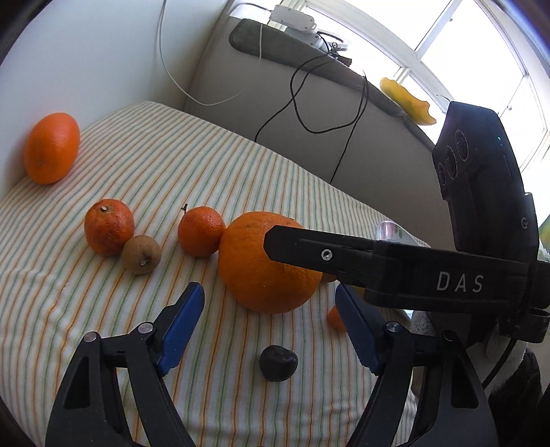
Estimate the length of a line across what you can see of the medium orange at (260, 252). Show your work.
Real size ≈ 6.9 cm
Opposite edges: (244, 214), (286, 311)
Size in pixels = sqrt((286 - 244)^2 + (311 - 214)^2) = 106 px
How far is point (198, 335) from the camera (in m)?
0.115
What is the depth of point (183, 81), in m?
0.350
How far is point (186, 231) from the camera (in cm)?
13.7
